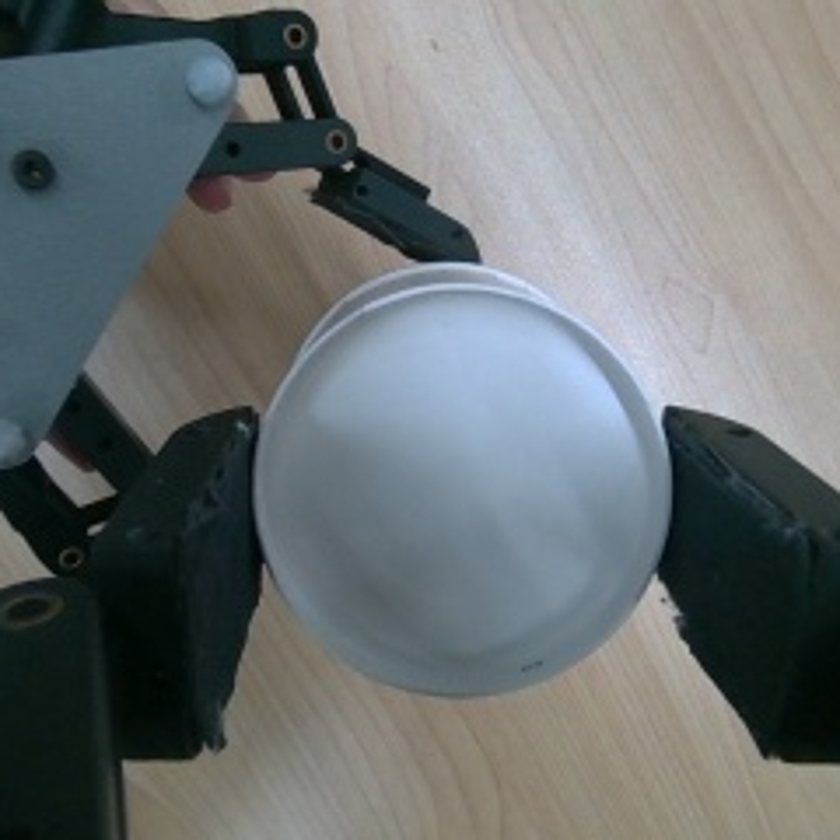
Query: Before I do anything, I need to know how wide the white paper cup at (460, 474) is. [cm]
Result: ~5.0cm.
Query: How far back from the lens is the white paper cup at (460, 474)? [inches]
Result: ~3.5in.
